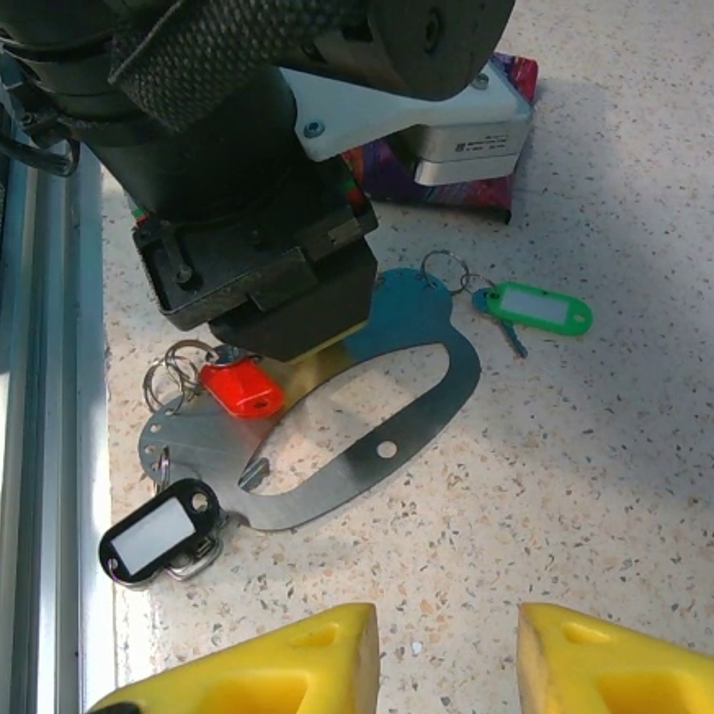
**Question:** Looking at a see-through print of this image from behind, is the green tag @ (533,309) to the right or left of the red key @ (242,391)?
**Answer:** left

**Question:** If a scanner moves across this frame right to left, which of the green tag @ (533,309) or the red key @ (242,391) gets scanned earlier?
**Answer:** the green tag

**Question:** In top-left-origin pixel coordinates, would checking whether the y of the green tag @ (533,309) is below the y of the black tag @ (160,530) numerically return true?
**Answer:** yes

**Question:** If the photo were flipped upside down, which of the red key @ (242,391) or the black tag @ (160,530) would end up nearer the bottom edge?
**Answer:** the red key

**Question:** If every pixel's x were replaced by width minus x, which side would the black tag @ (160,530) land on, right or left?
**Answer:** right

